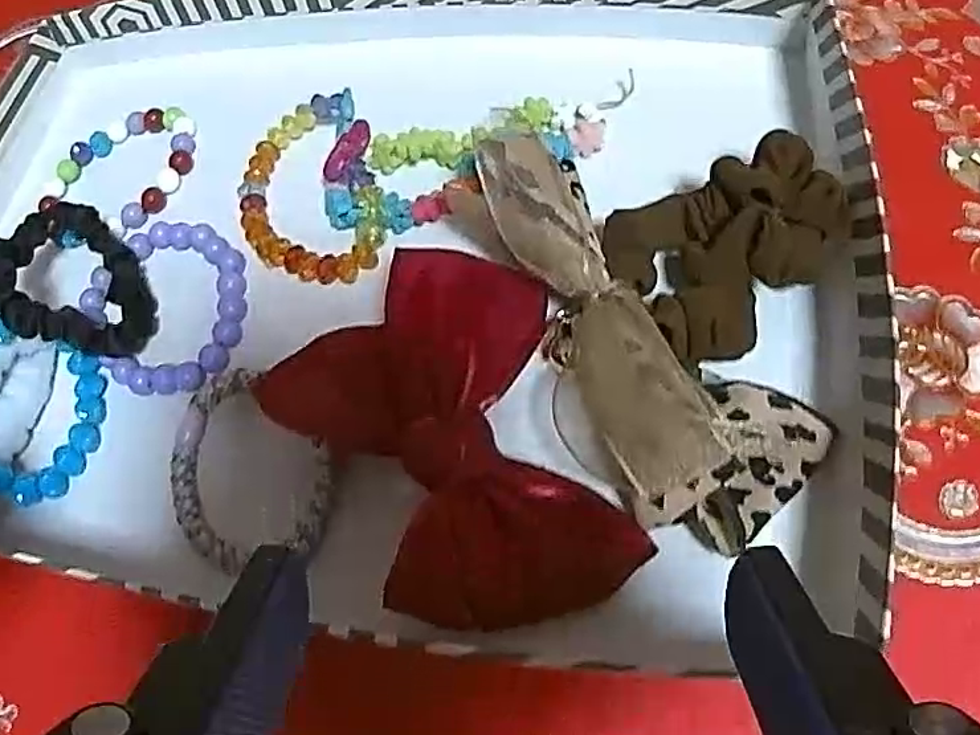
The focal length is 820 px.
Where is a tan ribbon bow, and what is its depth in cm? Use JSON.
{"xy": [662, 433], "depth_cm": 18.7}
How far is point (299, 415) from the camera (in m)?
0.202
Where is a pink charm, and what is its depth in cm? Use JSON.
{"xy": [352, 141], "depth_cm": 27.9}
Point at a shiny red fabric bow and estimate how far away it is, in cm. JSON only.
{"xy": [507, 540], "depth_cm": 19.0}
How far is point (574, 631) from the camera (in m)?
0.193
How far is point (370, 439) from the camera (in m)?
0.203
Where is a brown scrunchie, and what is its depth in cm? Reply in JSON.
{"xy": [764, 219], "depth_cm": 21.2}
